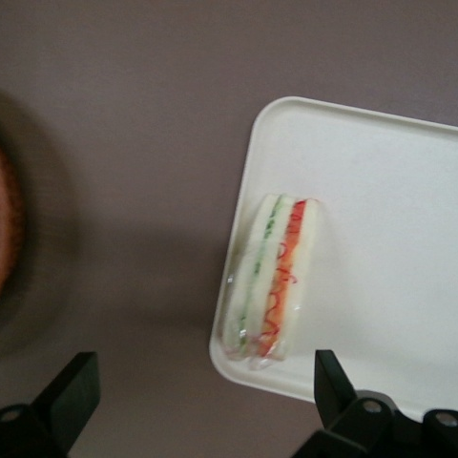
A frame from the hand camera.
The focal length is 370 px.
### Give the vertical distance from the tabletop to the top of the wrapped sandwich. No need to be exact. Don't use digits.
Ten centimetres

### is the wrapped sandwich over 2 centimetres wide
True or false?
True

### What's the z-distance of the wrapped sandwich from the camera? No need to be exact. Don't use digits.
Twenty-eight centimetres

